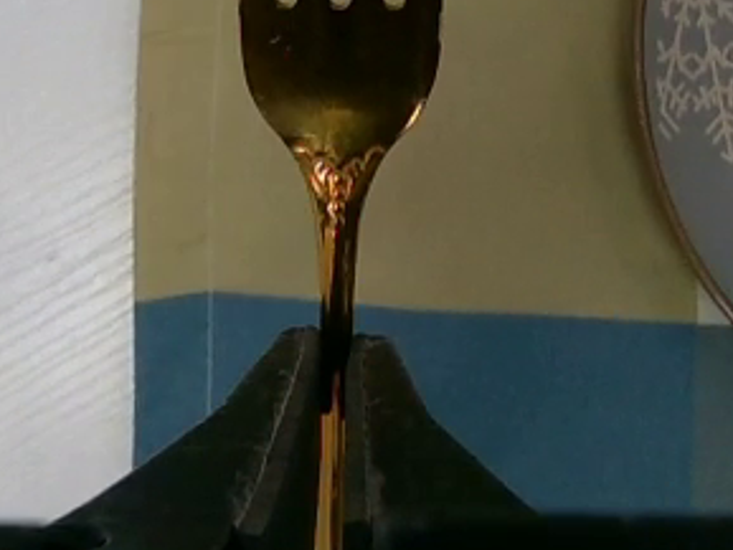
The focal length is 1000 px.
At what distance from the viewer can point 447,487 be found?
87 mm

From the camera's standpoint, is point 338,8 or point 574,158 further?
point 574,158

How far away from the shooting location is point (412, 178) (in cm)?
26.7

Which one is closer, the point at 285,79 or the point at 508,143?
the point at 285,79

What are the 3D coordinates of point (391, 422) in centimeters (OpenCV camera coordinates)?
(0.3, 1.5, 10.4)

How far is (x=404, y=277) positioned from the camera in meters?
0.271

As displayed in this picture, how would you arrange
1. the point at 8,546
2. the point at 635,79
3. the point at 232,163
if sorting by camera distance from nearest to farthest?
the point at 8,546 → the point at 635,79 → the point at 232,163

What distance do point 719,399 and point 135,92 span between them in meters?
0.181

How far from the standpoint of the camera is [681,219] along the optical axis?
25.3 centimetres

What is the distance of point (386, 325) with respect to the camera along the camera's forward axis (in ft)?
0.894

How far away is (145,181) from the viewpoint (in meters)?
0.269

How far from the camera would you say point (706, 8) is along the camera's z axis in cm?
25.0

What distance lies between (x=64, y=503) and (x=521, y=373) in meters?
0.134

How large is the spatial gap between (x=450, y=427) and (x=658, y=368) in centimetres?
6.0

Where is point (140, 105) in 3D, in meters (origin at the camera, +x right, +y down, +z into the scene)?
(-0.061, -0.046, 0.266)

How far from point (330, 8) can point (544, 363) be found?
0.546 ft

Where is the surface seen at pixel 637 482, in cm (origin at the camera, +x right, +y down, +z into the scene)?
(7.6, 5.8, 27.8)

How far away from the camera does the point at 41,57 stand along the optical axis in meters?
0.267

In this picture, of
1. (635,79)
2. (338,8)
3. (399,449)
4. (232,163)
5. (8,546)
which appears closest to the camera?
(8,546)

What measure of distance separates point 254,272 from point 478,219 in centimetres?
6.2

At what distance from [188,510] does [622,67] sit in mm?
211

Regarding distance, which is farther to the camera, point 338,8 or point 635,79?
point 635,79

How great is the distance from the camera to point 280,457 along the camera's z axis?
9.6 cm
